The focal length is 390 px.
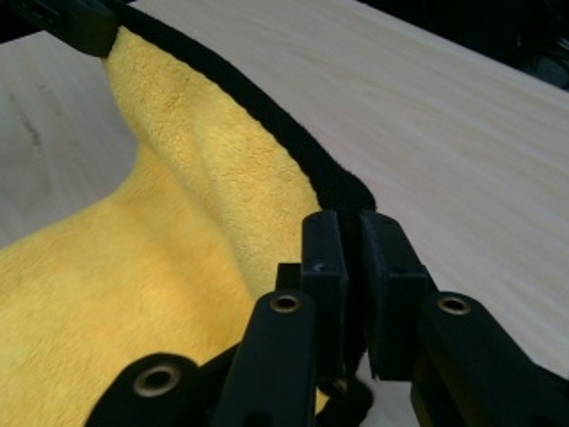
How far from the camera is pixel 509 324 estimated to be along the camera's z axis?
17.8cm

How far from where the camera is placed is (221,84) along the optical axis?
15.7cm

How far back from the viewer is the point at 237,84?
0.157 metres

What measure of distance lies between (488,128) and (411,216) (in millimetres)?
103

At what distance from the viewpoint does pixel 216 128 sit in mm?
143

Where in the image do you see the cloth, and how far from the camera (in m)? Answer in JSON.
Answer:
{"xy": [111, 294], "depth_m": 0.203}

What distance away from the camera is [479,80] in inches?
12.02

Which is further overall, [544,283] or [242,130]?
[544,283]

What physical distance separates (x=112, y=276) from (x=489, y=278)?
198 millimetres

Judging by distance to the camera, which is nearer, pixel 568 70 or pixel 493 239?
pixel 493 239

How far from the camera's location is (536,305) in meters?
0.182

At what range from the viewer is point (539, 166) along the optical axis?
0.784ft

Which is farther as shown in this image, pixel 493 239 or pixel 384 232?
pixel 493 239

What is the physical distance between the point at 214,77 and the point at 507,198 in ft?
0.597

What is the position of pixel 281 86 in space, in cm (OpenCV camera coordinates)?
(-0.2, -10.7, 32.4)

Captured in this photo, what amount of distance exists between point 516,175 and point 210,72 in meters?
0.196

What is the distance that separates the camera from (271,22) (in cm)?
40.5

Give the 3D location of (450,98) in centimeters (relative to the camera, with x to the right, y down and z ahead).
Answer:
(13.0, -8.9, 29.3)
